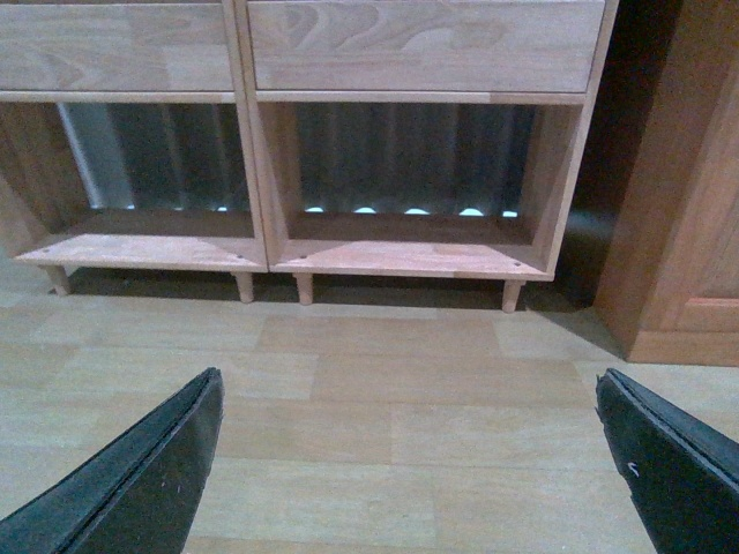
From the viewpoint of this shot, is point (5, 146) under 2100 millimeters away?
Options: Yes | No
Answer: Yes
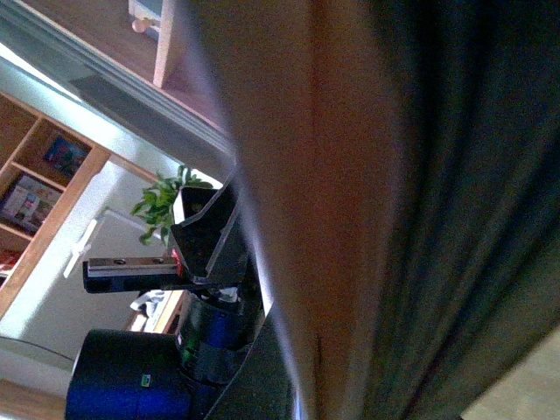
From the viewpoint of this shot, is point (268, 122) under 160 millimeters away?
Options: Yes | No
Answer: Yes
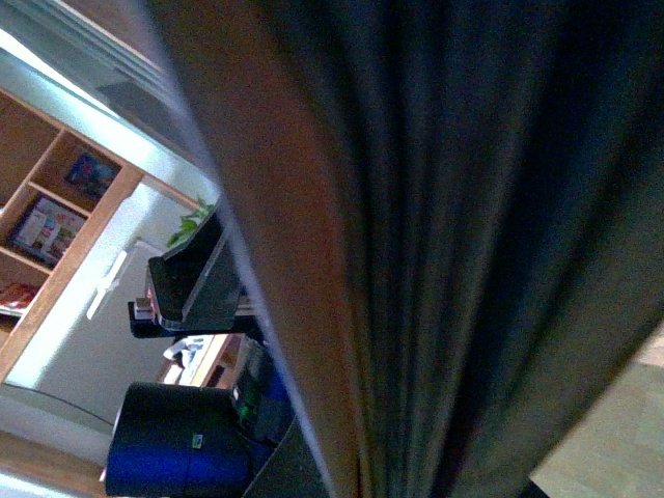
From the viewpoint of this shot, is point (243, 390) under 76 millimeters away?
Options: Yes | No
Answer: No
